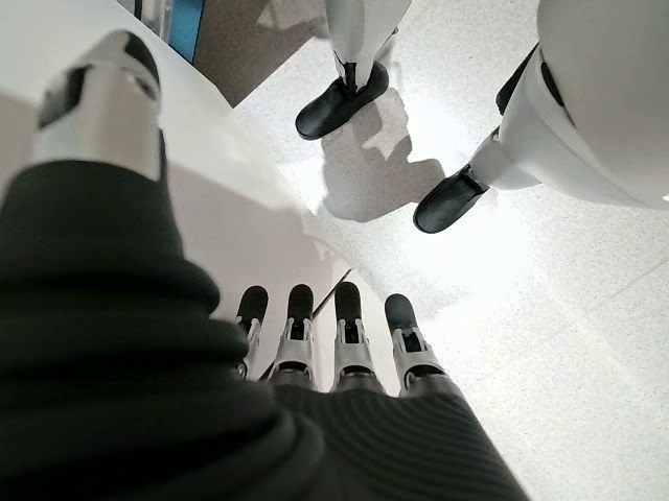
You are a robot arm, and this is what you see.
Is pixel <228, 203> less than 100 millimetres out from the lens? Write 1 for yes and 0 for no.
0

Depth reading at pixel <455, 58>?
576 millimetres.

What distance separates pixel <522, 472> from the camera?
524 millimetres.

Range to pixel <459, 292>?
554 millimetres.

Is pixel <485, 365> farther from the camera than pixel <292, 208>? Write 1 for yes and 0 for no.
1

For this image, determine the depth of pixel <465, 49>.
575 millimetres.

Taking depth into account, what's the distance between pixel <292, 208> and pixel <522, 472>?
545 millimetres.

